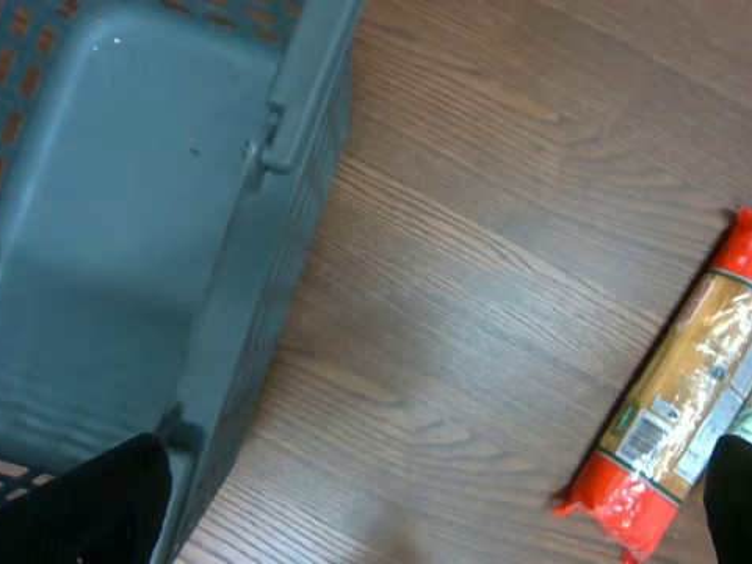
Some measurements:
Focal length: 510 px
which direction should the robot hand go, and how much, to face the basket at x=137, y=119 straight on 24.0cm to the left, then 1.1cm up
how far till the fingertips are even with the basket Approx. 35.9cm
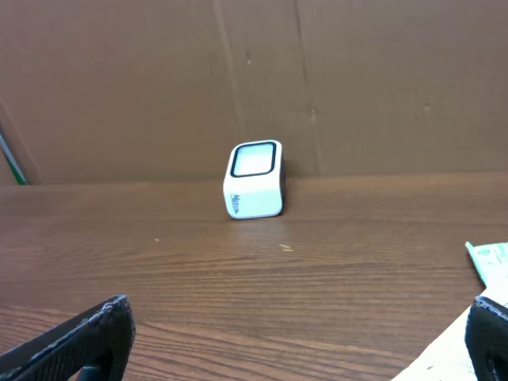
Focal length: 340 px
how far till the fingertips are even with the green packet Approx. 22.4cm
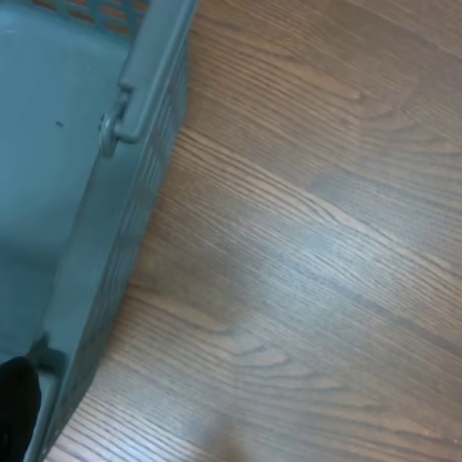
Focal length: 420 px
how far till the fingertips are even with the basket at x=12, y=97 Approx. 35.8cm
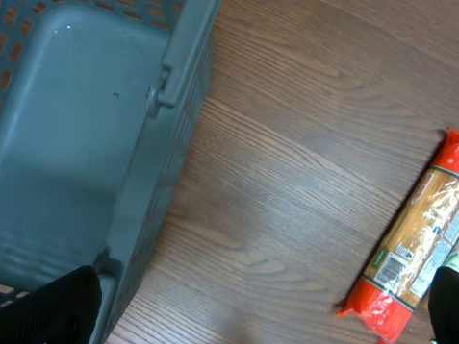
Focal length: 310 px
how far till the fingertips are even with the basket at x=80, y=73 Approx. 36.2cm
